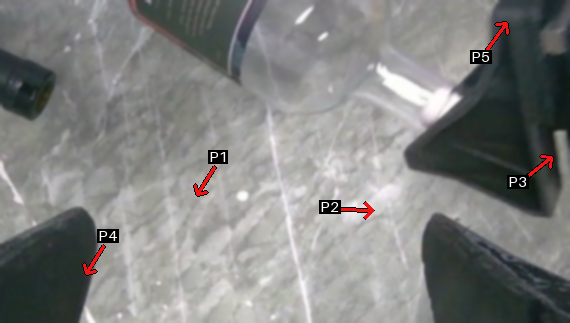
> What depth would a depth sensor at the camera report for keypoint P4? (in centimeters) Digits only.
14.2
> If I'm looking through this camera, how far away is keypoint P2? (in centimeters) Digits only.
39.4
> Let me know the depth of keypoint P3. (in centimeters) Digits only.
23.0
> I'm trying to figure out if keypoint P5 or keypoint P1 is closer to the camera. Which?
keypoint P5
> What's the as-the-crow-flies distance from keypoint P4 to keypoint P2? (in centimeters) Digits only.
27.6
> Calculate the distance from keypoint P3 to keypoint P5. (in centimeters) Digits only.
6.5
